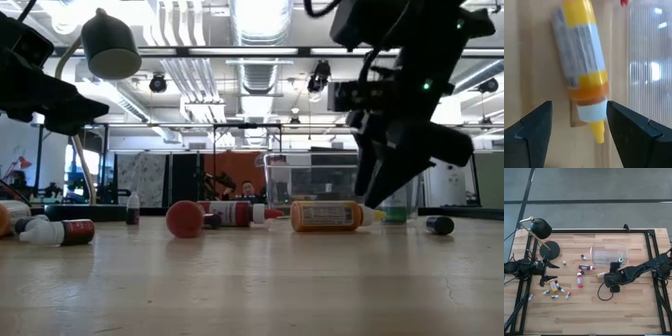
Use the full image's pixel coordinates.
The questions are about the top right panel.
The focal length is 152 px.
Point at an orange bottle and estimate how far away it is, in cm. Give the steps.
Position in the image: (580, 53)
Edge pixels: (565, 75), (605, 66)
Size in pixels = sqrt((605 - 565)^2 + (75 - 66)^2) = 41 px
Physical size ≈ 3.1 cm
Distance from the camera = focal length * physical size / size in pixels = 152 * 3.1 / 41 = 11.5 cm
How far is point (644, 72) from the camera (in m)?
0.17
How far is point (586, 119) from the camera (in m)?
0.12
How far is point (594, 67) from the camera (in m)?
0.11
